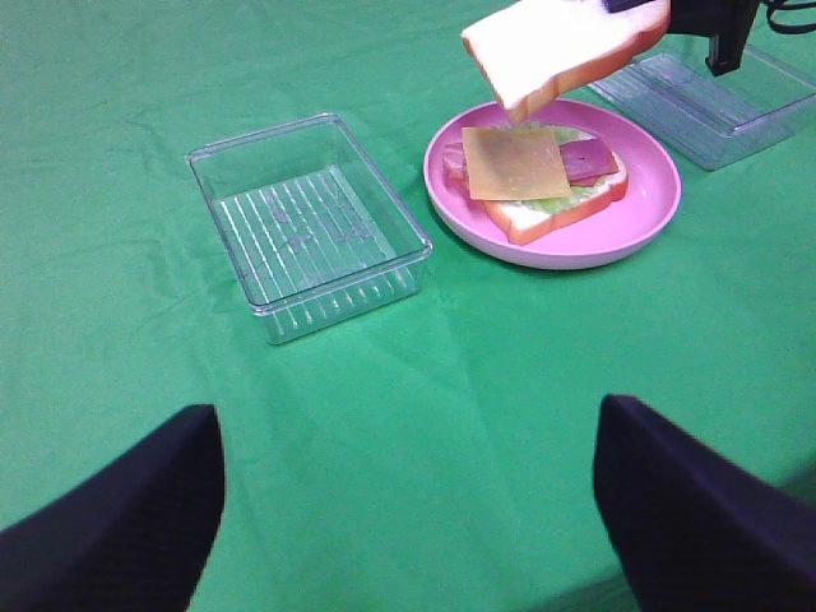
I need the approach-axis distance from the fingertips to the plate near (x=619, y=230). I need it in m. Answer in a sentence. The forward distance from the fingertips along the gripper's pointing direction to the plate near (x=619, y=230) is 0.392 meters.
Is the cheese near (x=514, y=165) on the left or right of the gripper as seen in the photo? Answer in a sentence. Relative to the end effector, the cheese near (x=514, y=165) falls on the right.
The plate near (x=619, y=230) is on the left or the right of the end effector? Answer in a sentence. The plate near (x=619, y=230) is positioned to the gripper's right.
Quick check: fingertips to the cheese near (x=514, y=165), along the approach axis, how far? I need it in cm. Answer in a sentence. The along-axis distance from the fingertips to the cheese near (x=514, y=165) works out to 42.4 centimeters.
